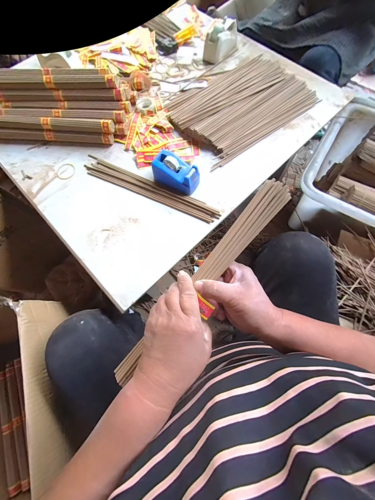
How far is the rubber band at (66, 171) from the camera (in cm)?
49.7
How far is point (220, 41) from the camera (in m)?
0.565
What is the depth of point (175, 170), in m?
0.426
